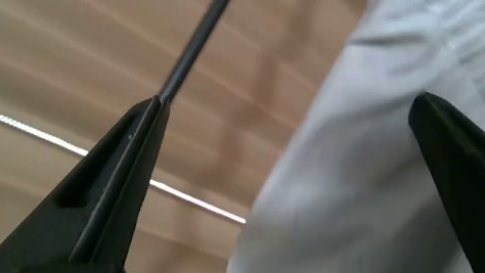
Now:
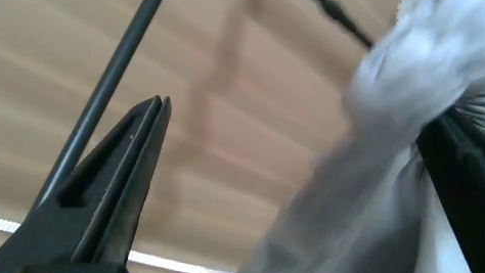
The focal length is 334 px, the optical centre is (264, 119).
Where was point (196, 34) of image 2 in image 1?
[272, 0]
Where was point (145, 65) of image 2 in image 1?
[222, 28]
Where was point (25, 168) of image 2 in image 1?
[115, 112]
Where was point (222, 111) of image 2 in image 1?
[289, 79]
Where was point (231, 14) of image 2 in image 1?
out of view
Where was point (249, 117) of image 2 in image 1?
[314, 86]
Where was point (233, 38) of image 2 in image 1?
[307, 7]
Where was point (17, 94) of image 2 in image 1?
[113, 47]
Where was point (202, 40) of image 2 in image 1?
[277, 7]
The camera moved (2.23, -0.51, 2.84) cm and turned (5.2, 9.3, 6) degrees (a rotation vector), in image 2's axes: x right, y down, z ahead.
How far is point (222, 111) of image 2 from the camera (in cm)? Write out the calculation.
In image 1: (289, 79)
Lens distortion: small
Without the rotation = (289, 79) rotated by (-5.2, -9.3, -6) degrees = (232, 110)
Shift in x = 232 - 222 = 10 px
Pixels from centre = 232 - 264 = -32 px
Depth = (focal length * move right - pixels from centre * move ahead) / shift = (334 * 2.23 - (-32) * 2.84) / 10 = (744.82 - (-90.88)) / 10 = 835.7 / 10 = 83.6 cm
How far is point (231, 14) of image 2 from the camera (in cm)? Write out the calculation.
In image 1: out of view, so can't triangulate
Depth ≈ 83.8 cm
